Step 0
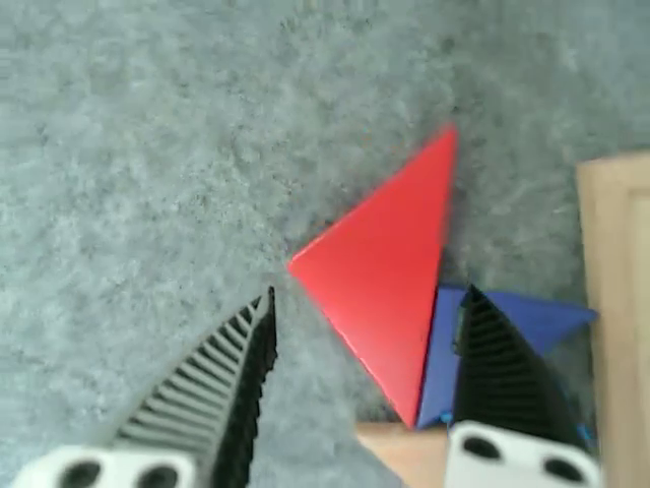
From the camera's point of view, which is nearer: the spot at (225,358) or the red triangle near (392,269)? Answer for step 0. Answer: The spot at (225,358).
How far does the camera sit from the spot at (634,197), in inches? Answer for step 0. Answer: That's 5.4 in.
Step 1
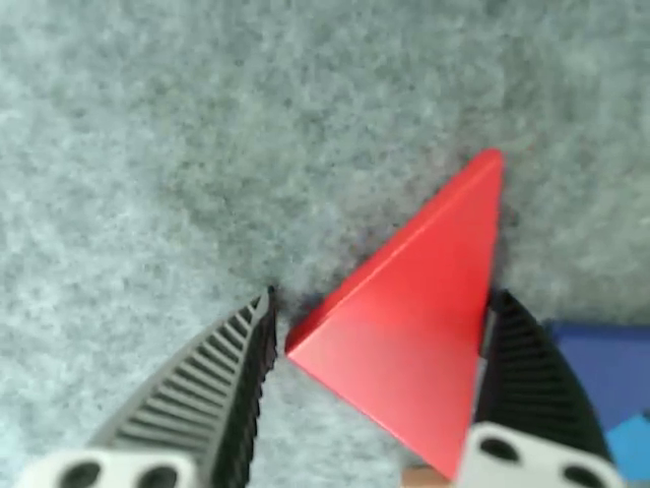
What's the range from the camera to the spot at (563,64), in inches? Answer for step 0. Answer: Approximately 5.6 in.
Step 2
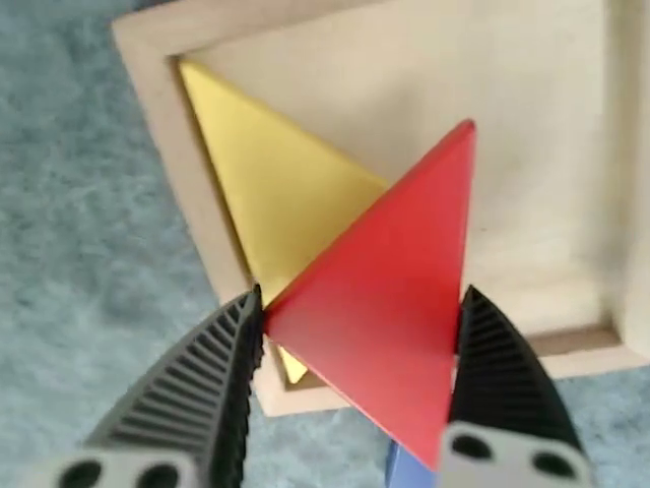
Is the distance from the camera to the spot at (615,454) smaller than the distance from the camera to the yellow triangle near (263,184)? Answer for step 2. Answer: No.
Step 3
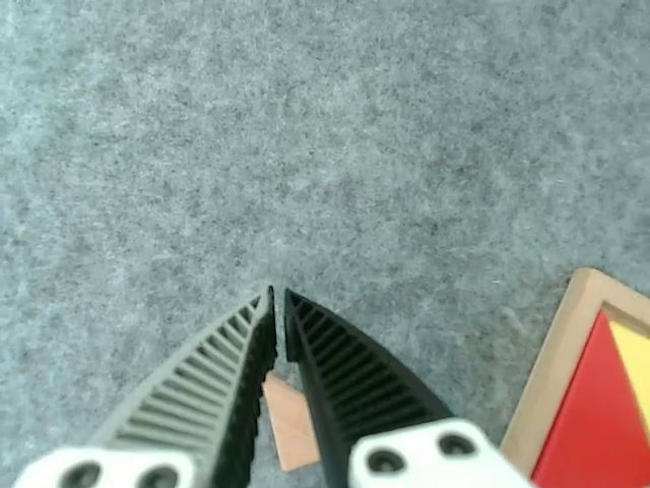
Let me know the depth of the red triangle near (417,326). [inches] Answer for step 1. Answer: 4.3 in or so.
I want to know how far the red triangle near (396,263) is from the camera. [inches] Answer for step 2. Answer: I'd estimate 4.2 in.
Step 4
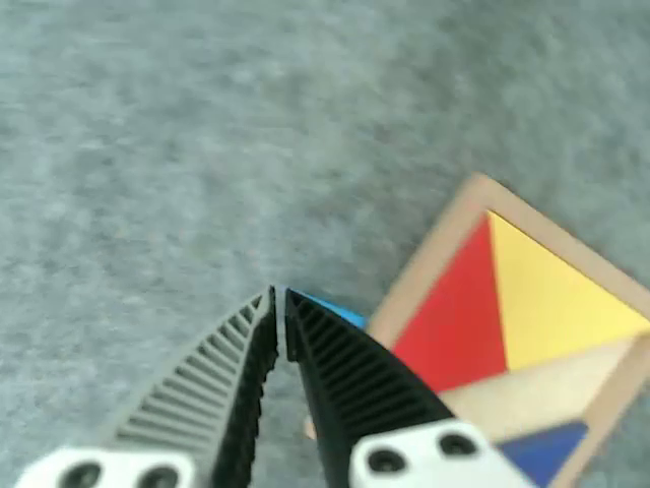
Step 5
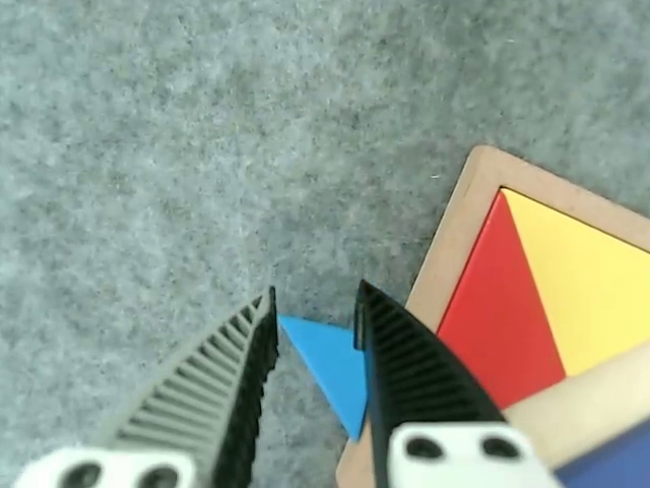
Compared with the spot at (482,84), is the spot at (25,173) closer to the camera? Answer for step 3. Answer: Yes.
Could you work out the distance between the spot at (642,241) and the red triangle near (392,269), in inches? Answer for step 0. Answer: Roughly 2.9 in in a straight line.
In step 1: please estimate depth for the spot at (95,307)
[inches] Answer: The camera is 4.6 in from the spot at (95,307).
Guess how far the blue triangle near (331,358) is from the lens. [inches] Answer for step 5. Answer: About 5.7 in.
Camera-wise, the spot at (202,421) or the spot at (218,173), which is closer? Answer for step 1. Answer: Should be the spot at (202,421).
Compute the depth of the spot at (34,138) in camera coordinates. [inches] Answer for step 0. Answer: The depth is 6.5 in.
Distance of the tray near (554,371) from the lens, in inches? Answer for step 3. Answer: The tray near (554,371) sits about 6.8 in away.
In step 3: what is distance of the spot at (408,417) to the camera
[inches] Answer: The spot at (408,417) sits about 3.2 in away.
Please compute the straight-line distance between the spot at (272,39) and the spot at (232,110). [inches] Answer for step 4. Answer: It comes to 1.1 in.
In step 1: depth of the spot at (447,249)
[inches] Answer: Roughly 4.0 in from the viewpoint.
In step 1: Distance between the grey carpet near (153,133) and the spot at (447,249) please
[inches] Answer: 2.7 in or so.
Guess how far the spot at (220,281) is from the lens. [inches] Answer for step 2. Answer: About 5.1 in.
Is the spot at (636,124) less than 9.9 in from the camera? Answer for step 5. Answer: Yes.
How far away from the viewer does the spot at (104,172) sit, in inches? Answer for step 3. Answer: Around 6.4 in.
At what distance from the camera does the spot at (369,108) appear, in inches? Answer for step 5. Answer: Maybe 5.8 in.
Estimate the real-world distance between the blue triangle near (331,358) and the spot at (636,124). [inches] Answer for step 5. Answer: That's roughly 5.2 in.
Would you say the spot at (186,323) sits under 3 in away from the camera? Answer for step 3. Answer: No.
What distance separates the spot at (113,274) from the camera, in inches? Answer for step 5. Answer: It's about 5.6 in away.
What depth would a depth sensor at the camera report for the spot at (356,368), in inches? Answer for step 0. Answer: Approximately 6.3 in.
